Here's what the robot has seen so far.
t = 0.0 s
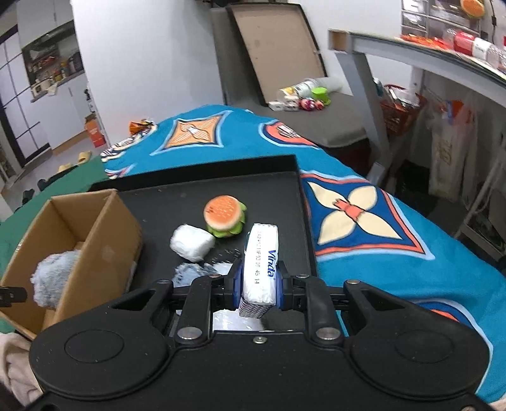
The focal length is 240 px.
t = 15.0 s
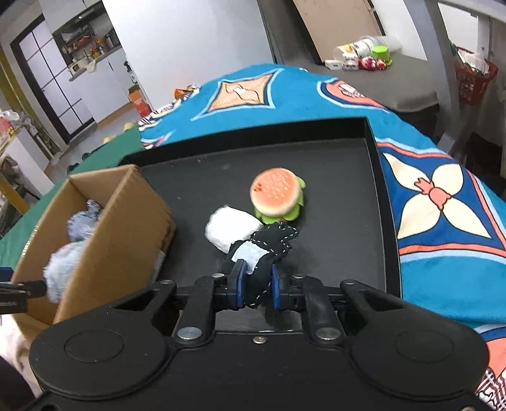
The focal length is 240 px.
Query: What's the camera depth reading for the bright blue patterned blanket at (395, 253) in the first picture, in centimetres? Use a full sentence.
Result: The camera is 25.1 centimetres from the bright blue patterned blanket at (395, 253) in the first picture.
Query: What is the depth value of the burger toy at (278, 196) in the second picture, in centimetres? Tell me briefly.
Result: That's 21.4 centimetres.
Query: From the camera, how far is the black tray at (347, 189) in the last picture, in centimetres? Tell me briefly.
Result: Looks like 23.3 centimetres.
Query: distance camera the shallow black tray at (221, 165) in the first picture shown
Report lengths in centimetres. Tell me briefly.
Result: It's about 37.2 centimetres away.
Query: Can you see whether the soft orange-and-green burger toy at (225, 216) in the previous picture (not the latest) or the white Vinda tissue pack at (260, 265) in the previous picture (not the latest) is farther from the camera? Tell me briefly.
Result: The soft orange-and-green burger toy is farther.
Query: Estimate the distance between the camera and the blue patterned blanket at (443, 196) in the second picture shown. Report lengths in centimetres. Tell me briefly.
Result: Roughly 19.3 centimetres.
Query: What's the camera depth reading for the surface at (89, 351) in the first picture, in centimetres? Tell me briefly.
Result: It's roughly 3.9 centimetres from the lens.
